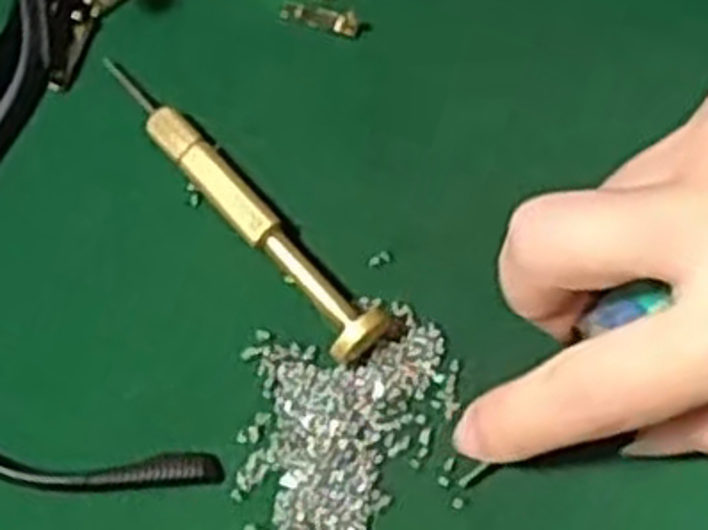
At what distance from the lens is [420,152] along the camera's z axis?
290 mm

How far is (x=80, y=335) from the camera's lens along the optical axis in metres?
0.273

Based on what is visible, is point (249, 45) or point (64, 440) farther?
point (249, 45)

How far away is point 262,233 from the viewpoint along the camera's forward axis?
0.275 metres

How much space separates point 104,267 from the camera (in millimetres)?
279

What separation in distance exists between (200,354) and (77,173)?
53 millimetres

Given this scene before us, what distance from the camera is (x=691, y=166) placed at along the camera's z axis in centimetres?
23.8

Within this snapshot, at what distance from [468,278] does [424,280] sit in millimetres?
10

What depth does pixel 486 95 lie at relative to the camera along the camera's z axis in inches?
11.66

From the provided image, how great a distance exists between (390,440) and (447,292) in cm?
3.7

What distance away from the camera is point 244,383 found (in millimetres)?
272

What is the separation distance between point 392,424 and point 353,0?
107mm

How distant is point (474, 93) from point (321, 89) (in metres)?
0.037

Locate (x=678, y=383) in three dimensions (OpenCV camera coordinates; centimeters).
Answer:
(6.0, 2.2, 22.8)

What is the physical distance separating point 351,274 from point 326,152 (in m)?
0.031

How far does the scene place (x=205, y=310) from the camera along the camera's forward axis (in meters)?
0.277

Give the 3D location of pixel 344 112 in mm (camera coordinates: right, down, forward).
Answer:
(-3, -37, 293)

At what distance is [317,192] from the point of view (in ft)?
0.940

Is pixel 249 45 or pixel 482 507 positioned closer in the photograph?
pixel 482 507

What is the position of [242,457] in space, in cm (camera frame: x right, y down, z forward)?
(-2.5, 4.3, 26.6)
